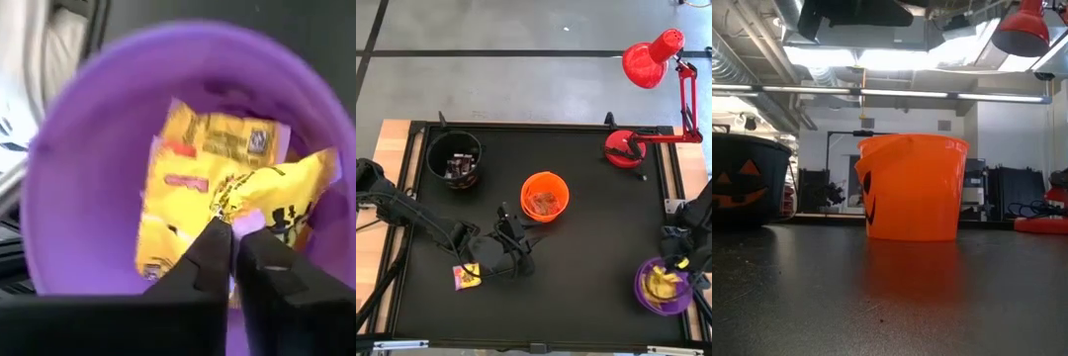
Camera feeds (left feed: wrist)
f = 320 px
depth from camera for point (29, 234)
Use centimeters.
15.1 cm or so.
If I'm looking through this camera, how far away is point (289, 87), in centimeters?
Estimated at 13.1 cm.
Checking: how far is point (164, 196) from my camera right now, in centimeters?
Roughly 14.9 cm.
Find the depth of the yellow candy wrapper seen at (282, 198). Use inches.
That's 4.5 in.
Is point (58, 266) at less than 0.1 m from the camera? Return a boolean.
False
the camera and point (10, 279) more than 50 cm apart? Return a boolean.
False
